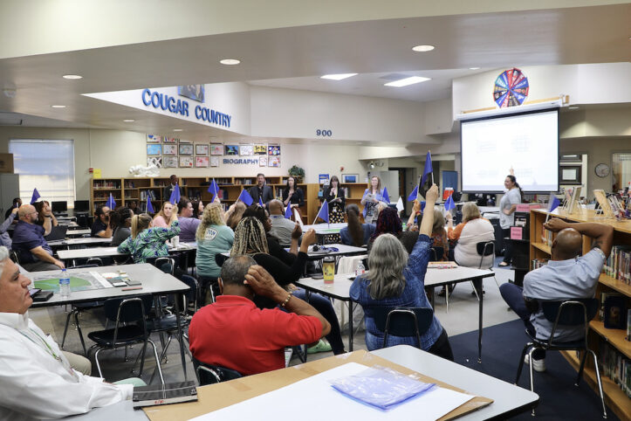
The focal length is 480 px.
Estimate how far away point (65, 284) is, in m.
3.783
